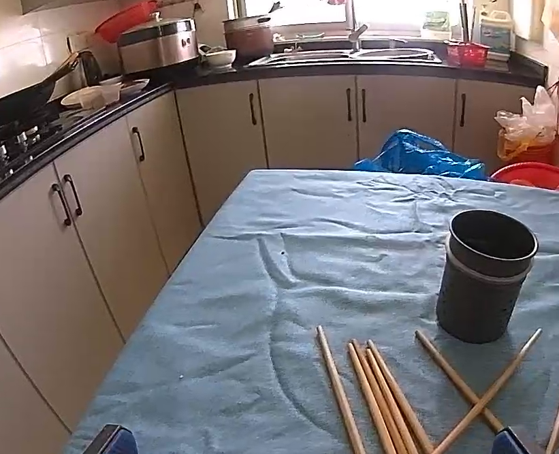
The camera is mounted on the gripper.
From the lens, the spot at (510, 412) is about 10.9 in away.
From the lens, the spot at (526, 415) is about 10.7 in away.
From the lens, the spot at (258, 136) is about 66.1 in away.
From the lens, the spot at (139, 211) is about 57.2 in away.
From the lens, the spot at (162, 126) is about 62.4 in away.
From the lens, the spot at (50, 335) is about 38.9 in away.
